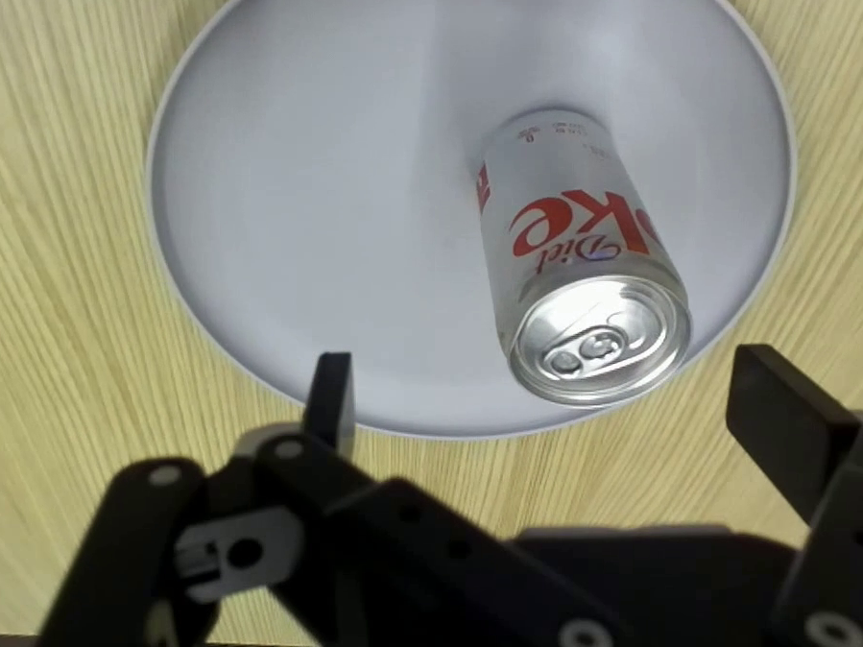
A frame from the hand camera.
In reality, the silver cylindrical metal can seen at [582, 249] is 53 millimetres wide.
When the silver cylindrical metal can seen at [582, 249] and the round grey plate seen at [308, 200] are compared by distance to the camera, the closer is the silver cylindrical metal can.
